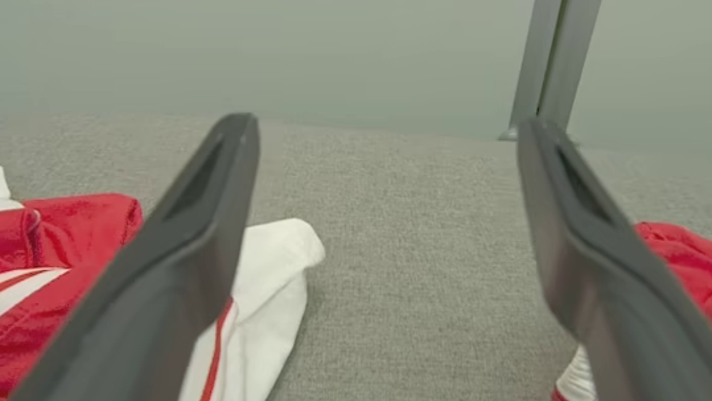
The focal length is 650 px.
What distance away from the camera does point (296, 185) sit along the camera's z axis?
415mm

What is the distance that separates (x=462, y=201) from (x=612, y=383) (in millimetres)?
342

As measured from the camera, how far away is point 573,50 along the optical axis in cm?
76.8

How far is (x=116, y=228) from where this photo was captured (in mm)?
342

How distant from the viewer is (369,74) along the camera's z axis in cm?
78.5

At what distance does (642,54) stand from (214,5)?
0.521 metres

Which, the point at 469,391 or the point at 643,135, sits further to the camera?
the point at 643,135

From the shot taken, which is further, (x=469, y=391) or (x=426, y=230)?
(x=426, y=230)

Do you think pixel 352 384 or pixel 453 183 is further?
pixel 453 183

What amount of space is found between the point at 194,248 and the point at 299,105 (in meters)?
0.739

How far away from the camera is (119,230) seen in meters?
0.340

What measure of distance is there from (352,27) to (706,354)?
2.367 feet

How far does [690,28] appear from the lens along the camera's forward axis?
2.447 feet

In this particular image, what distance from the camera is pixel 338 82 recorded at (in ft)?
2.598

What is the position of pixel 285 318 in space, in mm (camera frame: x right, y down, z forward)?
(-30, 50, 292)

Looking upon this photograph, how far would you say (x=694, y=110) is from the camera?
2.640 ft

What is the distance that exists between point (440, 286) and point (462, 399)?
0.222 feet

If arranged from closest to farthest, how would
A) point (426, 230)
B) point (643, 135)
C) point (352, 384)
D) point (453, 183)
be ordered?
point (352, 384), point (426, 230), point (453, 183), point (643, 135)

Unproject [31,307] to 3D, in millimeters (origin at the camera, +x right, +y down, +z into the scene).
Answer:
(-111, 36, 229)

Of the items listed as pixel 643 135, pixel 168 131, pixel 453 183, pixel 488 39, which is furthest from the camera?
pixel 643 135

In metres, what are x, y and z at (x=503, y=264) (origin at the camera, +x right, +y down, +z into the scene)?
(0.081, 0.033, 0.360)

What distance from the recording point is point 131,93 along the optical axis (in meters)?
0.804
